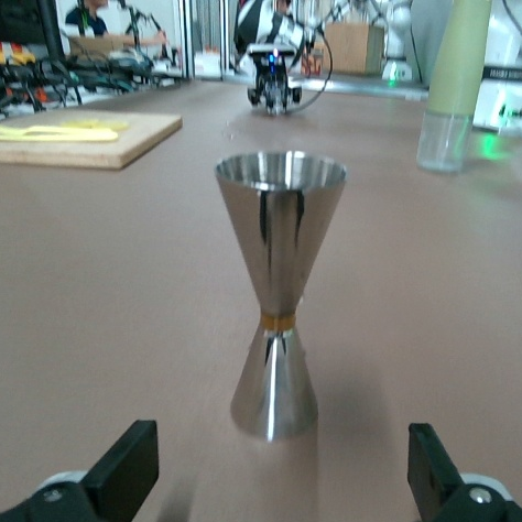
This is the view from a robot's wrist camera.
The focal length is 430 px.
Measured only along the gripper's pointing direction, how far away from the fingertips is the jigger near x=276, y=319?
1.1 centimetres
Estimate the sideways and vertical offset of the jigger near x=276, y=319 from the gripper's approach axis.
left 0.4 centimetres / up 4.1 centimetres
